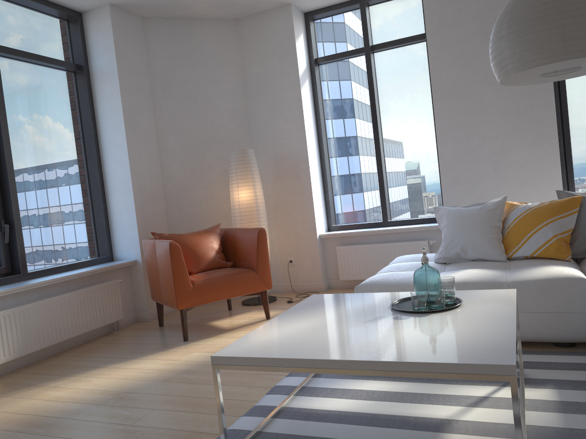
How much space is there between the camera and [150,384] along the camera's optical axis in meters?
3.05

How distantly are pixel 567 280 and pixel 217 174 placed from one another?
3582 millimetres

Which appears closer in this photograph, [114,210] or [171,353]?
[171,353]

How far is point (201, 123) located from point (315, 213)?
1527 mm

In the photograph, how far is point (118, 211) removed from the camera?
192 inches

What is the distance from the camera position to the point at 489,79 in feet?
14.8

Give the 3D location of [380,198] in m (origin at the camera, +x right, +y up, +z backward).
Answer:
(0.92, 0.22, -5.35)

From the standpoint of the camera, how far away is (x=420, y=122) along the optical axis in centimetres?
524

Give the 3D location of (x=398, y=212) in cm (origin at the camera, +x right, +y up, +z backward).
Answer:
(112, 7, -541)

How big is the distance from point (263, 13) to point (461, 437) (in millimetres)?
4617

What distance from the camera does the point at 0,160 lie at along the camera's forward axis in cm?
402

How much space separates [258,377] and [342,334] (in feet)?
3.56

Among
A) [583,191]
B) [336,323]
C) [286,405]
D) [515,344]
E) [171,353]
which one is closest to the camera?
[515,344]

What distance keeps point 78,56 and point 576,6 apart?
14.0ft

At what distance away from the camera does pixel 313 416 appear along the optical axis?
7.61 feet

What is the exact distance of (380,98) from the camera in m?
5.39

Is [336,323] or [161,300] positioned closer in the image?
[336,323]

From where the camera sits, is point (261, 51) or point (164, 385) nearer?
point (164, 385)

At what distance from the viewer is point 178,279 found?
153 inches

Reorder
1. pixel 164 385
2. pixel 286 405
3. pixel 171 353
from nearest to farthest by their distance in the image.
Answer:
pixel 286 405, pixel 164 385, pixel 171 353

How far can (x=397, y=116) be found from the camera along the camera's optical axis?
533 centimetres

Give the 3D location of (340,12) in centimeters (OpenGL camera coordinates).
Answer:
(51, 223, -547)

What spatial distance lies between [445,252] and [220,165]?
106 inches
